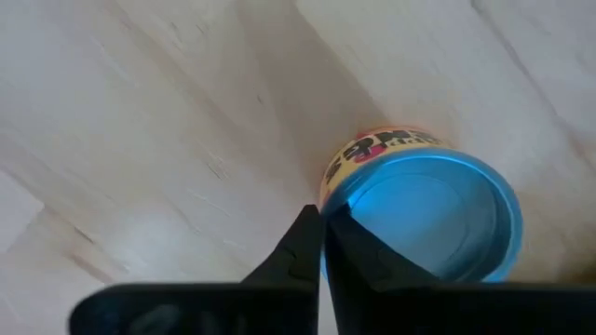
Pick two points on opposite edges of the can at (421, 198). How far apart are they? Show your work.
True size: about 7.5 cm
Edge pixels: (337, 153), (518, 250)
Apparent size = sqrt((518 - 337)^2 + (250 - 153)^2) = 205 px
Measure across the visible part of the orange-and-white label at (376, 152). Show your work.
True size: about 4.2 cm
Edge pixels: (322, 180), (423, 130)
Apparent size = sqrt((423 - 322)^2 + (180 - 130)^2) = 113 px
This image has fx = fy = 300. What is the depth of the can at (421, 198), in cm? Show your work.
Distance from the camera = focal length * true size / apparent size = 300 * 7.5 / 205 = 11.0 cm
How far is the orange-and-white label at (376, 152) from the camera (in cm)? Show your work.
Distance from the camera = focal length * true size / apparent size = 300 * 4.2 / 113 = 11.2 cm
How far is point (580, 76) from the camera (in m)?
0.10
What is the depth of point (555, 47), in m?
0.10
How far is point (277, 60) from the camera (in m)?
0.11
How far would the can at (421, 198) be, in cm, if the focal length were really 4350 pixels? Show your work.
Distance from the camera = focal length * true size / apparent size = 4350 * 7.5 / 205 = 159.1 cm
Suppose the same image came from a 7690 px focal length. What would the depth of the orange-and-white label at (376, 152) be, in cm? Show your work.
Distance from the camera = focal length * true size / apparent size = 7690 * 4.2 / 113 = 285.8 cm
